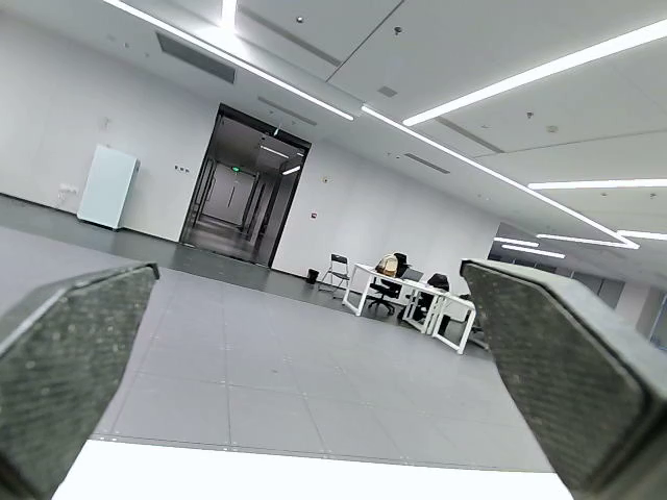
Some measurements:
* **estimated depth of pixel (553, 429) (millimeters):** 72
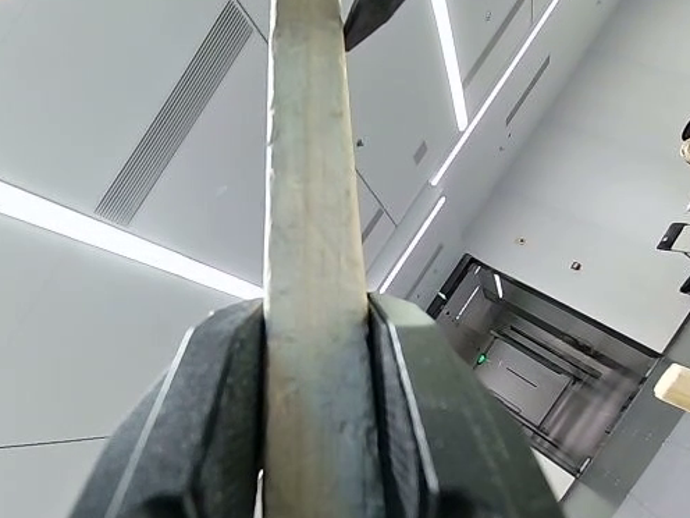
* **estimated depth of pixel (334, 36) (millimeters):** 118
